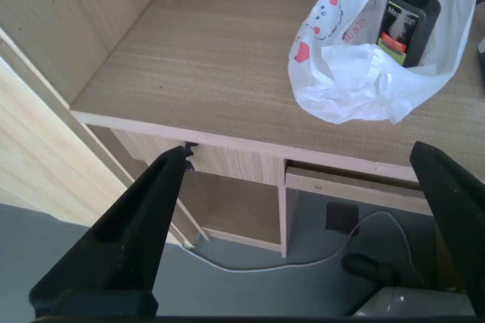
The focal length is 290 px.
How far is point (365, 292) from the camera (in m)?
0.87
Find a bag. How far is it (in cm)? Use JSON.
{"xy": [352, 84], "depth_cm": 27.5}
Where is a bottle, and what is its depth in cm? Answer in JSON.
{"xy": [410, 14], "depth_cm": 35.1}
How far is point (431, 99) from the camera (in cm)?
39.6
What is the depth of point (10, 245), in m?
1.02
